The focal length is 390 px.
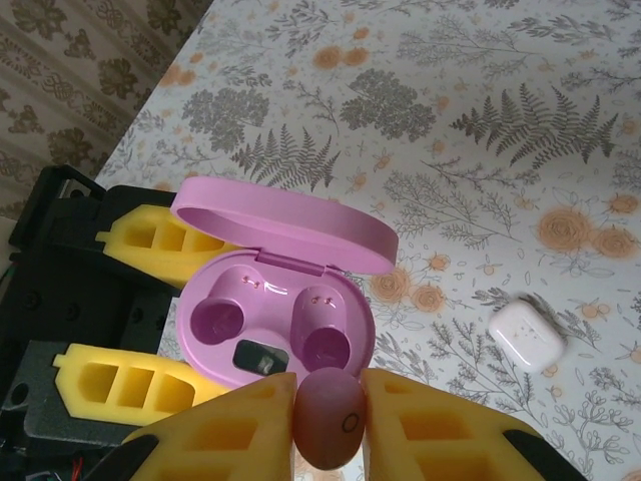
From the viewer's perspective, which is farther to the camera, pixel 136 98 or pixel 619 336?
pixel 136 98

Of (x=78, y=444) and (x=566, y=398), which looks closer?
(x=78, y=444)

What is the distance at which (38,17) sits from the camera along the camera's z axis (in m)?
0.54

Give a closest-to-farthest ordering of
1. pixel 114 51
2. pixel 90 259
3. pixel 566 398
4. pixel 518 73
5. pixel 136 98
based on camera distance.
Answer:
pixel 90 259 → pixel 566 398 → pixel 518 73 → pixel 114 51 → pixel 136 98

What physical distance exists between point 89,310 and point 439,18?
1.707 ft

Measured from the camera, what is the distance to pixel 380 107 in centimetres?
48.2

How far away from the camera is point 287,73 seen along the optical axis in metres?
0.55

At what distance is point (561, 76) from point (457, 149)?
5.23 inches

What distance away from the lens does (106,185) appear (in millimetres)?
610

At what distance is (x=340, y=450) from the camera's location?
78 millimetres

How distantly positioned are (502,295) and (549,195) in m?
0.11

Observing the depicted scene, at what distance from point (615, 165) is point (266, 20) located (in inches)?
20.12

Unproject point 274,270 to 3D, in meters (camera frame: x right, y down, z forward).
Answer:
(-0.014, 0.009, 0.116)

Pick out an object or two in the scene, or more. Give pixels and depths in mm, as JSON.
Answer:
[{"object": "pinkish earbud", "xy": [328, 421], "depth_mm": 77}, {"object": "case", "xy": [270, 311], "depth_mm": 115}]

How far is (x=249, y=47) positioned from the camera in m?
0.60

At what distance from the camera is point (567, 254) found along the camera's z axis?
36.2cm

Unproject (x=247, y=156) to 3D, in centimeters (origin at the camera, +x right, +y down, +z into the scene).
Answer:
(-10.2, -11.3, 52.9)

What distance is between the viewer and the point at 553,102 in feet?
1.34
